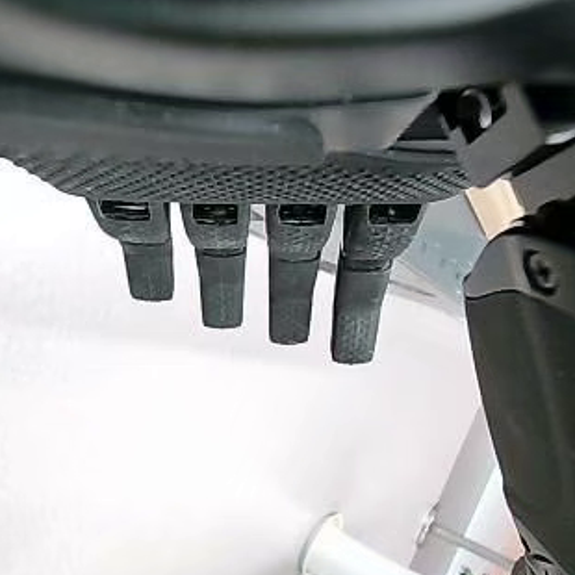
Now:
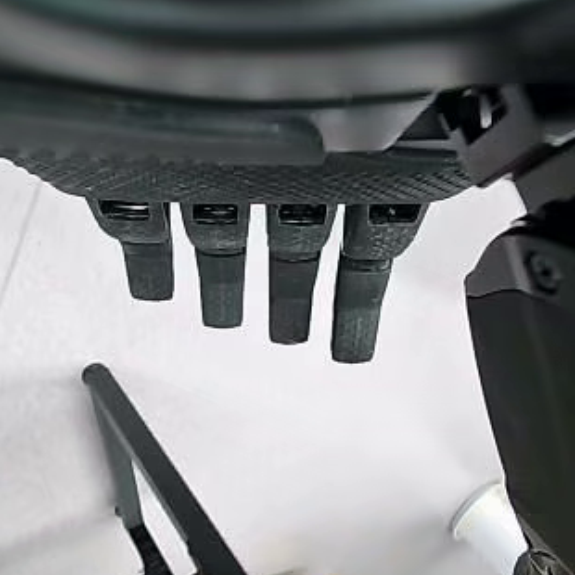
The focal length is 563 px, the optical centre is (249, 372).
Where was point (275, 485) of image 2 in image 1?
[94, 571]
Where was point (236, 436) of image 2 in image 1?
[34, 532]
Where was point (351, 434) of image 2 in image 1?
[165, 503]
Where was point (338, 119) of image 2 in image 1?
on the gripper
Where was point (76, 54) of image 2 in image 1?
on the gripper
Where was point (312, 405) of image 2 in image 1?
[112, 484]
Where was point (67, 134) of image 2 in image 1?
on the gripper
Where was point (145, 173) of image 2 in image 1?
on the gripper
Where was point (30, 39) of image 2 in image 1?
on the gripper
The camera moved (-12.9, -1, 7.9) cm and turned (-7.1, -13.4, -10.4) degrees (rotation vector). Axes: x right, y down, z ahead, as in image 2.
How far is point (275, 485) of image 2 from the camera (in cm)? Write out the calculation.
Same point in image 1: (94, 571)
Lens distortion: small
Without the rotation = (94, 571) rotated by (7.1, 13.4, 10.4) degrees = (207, 472)
Parallax in x = 207 − 275 = -68 px
Pixels from centre = 207 − 249 = -42 px
Depth = (focal length × move right − pixels from centre × move ahead) ÷ parallax = (563 × (-12.9) − (-42) × 7.9) ÷ (-68) = (-7262.7 − (-331.8)) ÷ (-68) = -6930.9 ÷ (-68) = 101.9 cm
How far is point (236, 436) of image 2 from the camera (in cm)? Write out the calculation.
Same point in image 1: (34, 532)
Lens distortion: small
Without the rotation = (34, 532) rotated by (7.1, 13.4, 10.4) degrees = (161, 425)
Parallax in x = 161 − 236 = -75 px
Pixels from centre = 161 − 249 = -88 px
Depth = (focal length × move right − pixels from centre × move ahead) ÷ parallax = (563 × (-12.9) − (-88) × 7.9) ÷ (-75) = (-7262.7 − (-695.2)) ÷ (-75) = -6567.5 ÷ (-75) = 87.6 cm
